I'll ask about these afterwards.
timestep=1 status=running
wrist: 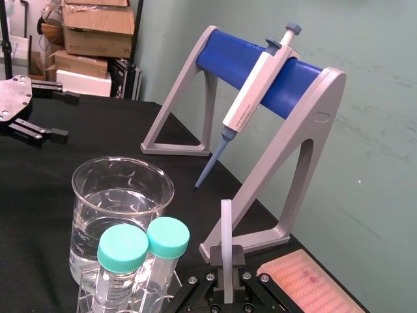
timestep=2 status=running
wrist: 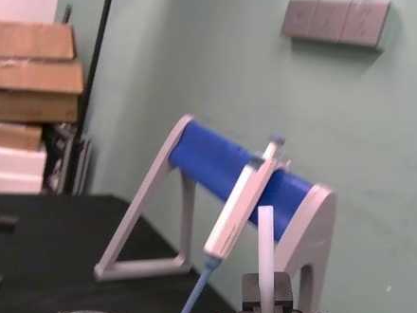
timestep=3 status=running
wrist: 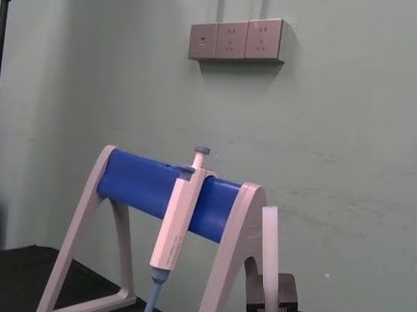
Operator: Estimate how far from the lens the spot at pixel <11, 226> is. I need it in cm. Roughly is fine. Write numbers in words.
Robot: One hundred sixty-eight centimetres.
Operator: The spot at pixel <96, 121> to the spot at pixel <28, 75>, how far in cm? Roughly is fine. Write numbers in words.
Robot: Fifty-two centimetres.
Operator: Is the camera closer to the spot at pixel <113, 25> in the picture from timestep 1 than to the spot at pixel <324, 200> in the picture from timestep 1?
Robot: No.
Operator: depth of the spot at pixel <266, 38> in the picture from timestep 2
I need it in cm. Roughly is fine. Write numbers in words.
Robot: Ninety-eight centimetres.
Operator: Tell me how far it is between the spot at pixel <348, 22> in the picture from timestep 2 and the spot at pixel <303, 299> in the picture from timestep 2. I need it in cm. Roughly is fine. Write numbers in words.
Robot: Fifty-eight centimetres.
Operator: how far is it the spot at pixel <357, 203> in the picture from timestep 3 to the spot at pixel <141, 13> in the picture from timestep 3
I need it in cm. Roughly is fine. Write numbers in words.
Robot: Eighty-four centimetres.
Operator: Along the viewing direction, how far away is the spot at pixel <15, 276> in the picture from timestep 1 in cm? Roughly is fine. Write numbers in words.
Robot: Twenty-six centimetres.
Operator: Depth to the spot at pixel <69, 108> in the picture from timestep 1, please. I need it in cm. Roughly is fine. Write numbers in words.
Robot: Sixty-three centimetres.
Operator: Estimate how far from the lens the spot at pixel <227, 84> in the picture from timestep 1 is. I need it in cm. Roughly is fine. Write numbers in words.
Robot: One hundred centimetres.
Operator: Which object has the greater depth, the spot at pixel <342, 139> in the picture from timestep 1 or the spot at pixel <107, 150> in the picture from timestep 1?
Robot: The spot at pixel <342, 139> in the picture from timestep 1.
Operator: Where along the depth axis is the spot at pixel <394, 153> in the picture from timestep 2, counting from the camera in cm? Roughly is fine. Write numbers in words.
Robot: Sixty-eight centimetres.
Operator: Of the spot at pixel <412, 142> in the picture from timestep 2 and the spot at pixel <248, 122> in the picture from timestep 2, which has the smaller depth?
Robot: The spot at pixel <412, 142> in the picture from timestep 2.
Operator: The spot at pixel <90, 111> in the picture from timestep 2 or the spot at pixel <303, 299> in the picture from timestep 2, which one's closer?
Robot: The spot at pixel <303, 299> in the picture from timestep 2.
